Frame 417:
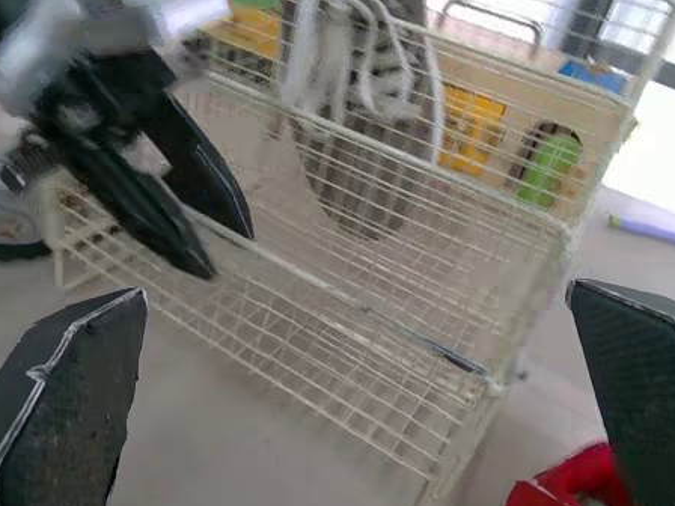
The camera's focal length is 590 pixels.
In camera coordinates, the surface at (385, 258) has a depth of 44.5 cm.
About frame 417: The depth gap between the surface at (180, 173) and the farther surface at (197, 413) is 5.1 cm.
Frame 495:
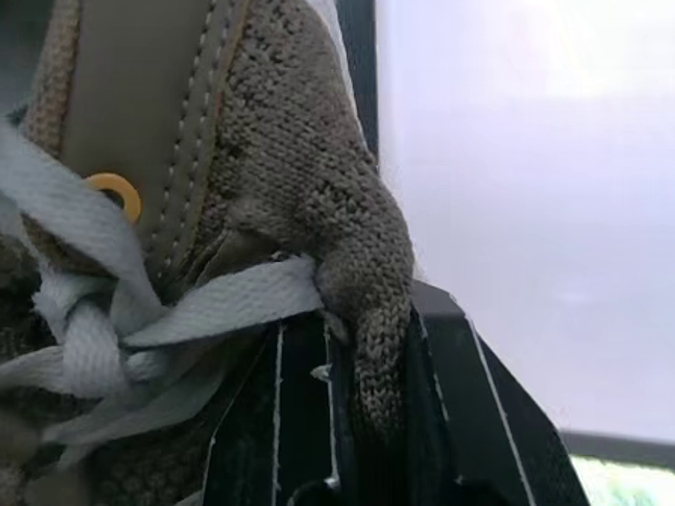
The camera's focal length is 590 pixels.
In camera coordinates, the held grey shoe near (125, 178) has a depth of 7.8 cm.
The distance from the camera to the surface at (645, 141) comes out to 58.0 cm.
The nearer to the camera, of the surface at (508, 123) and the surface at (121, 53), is the surface at (121, 53).
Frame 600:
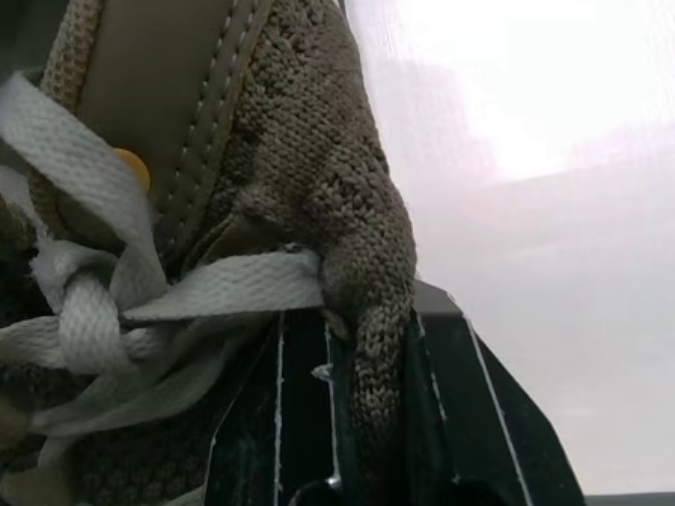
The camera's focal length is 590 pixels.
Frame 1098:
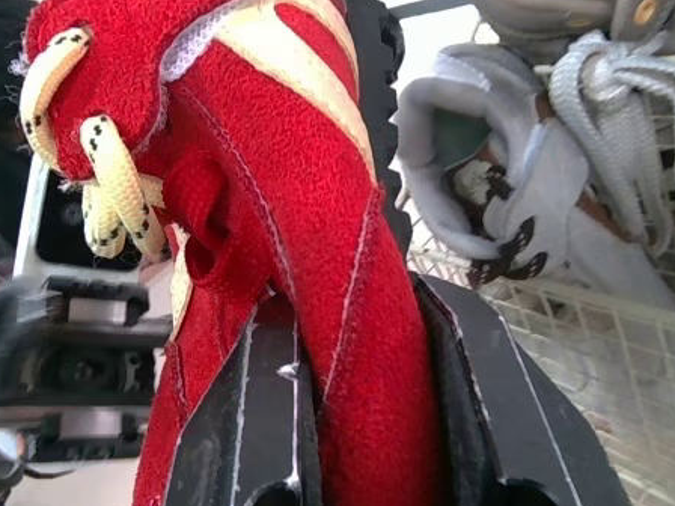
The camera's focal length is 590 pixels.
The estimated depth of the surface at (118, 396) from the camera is 19.4 cm.
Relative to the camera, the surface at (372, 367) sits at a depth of 7.0 cm.
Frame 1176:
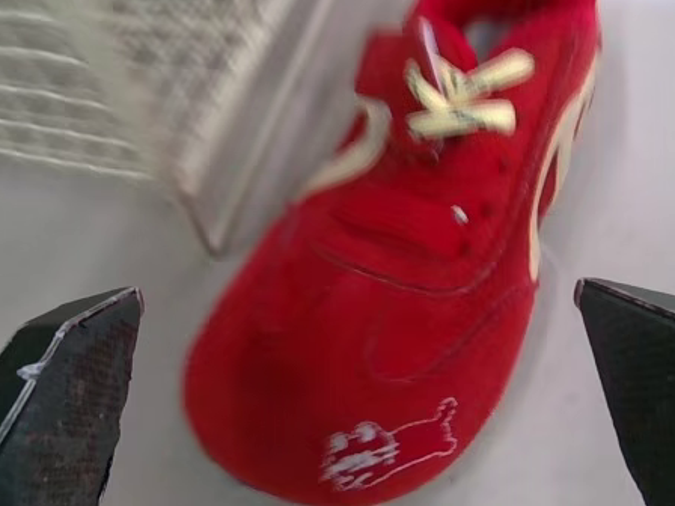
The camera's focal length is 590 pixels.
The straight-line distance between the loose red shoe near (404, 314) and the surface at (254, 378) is 3.6 cm.
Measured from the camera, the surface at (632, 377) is 8.7 cm away.
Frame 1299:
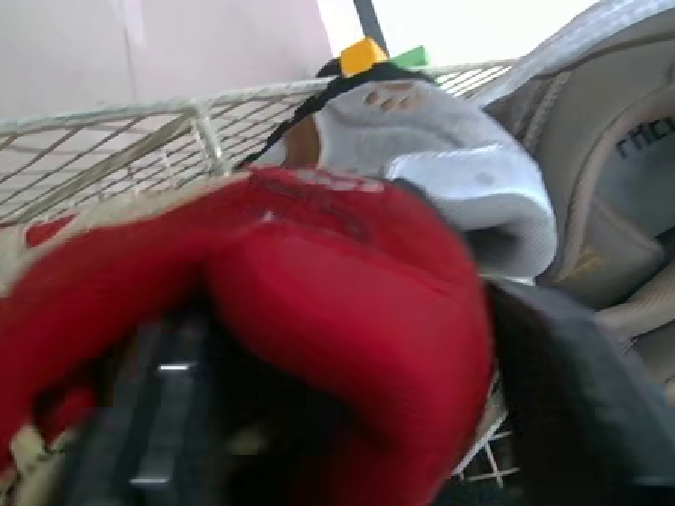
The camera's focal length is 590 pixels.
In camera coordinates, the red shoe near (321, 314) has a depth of 6.9 cm.
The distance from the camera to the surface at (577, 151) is 17.4 cm.
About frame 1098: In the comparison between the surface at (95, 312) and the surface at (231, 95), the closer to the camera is the surface at (231, 95).
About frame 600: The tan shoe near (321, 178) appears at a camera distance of 7.8 cm.
